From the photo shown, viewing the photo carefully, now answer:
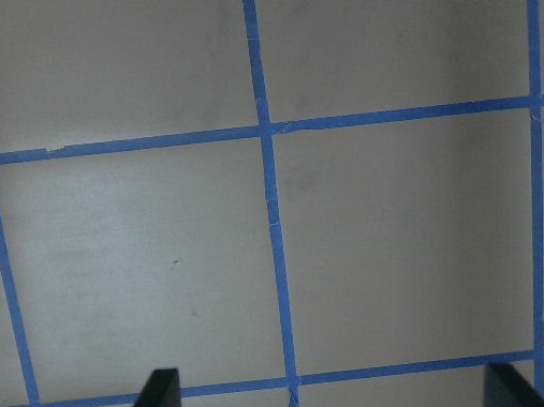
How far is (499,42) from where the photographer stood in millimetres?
418

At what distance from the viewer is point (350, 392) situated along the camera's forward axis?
1.575ft

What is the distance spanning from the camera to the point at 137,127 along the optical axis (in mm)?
437

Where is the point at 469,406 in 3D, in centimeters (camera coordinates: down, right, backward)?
(19.8, 19.2, -48.0)

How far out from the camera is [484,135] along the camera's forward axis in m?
0.433

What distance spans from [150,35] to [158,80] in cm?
3.7

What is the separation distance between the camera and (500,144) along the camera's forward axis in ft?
1.425

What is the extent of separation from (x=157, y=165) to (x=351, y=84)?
184 millimetres

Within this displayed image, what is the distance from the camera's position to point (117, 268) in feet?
1.511

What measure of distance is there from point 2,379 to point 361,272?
13.89 inches

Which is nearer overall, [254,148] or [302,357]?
[254,148]

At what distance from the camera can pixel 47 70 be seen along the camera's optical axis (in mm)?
430

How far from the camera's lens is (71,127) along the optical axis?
0.438 metres

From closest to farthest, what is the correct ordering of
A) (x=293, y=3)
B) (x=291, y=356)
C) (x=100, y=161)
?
(x=293, y=3)
(x=100, y=161)
(x=291, y=356)

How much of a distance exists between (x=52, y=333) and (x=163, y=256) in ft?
0.425

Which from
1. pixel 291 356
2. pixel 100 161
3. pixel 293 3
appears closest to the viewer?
pixel 293 3

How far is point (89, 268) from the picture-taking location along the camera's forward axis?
461 mm

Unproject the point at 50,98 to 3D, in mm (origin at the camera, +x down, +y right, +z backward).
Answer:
(-91, -189, -434)

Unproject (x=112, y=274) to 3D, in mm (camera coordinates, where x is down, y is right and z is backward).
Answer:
(65, -145, -462)

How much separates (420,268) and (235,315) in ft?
0.579

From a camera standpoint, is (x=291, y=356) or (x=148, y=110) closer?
(x=148, y=110)

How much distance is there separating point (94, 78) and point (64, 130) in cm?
5.2

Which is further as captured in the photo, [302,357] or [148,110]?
[302,357]
